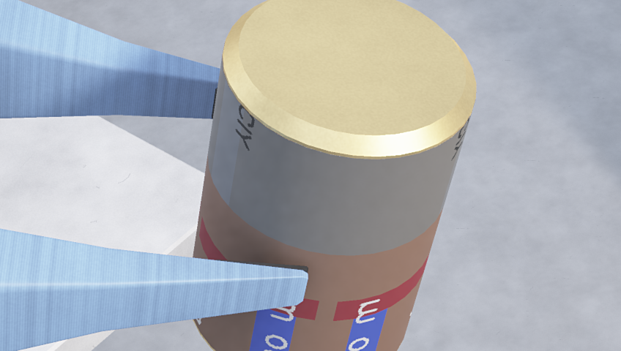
What's the depth to the spot at (575, 255) (meters)? 2.06 meters
Compare the depth of the spot at (287, 151) and the spot at (77, 57). Which is farther? the spot at (77, 57)
Can you tell how far the can located at (332, 166) is from the camera (meters)? 0.41 meters
